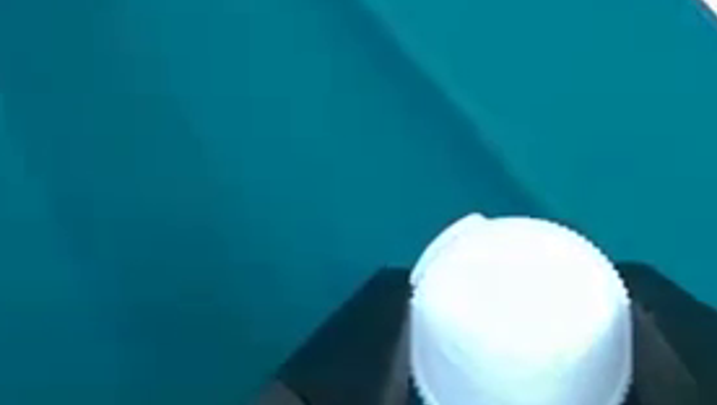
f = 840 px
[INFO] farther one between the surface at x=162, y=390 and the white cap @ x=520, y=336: the surface at x=162, y=390
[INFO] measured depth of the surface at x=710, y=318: 0.085m
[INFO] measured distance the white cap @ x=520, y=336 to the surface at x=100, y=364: 0.081m
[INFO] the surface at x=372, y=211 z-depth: 0.156m
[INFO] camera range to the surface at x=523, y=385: 0.091m
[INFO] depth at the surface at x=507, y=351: 0.092m
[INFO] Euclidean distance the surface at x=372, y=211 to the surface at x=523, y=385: 0.069m
